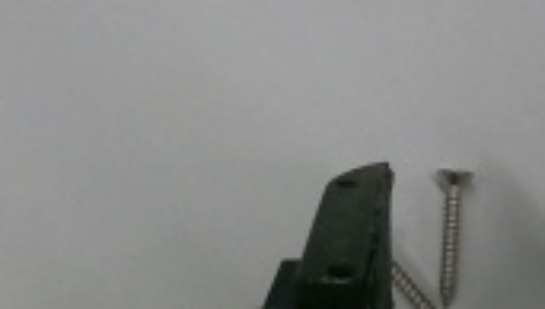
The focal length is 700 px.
pixel x=368, y=55 z-depth (centimetres) ... 13.7
pixel x=253, y=71 z-depth (centimetres) ... 14.3
pixel x=27, y=93 z-depth (centimetres) ... 15.5
pixel x=403, y=202 z-depth (centimetres) ... 12.7
pixel x=227, y=27 z-depth (centimetres) ... 14.7
pixel x=71, y=275 z-depth (centimetres) ... 14.1
lens-to-pixel x=368, y=125 distance (centimetres) ... 13.3
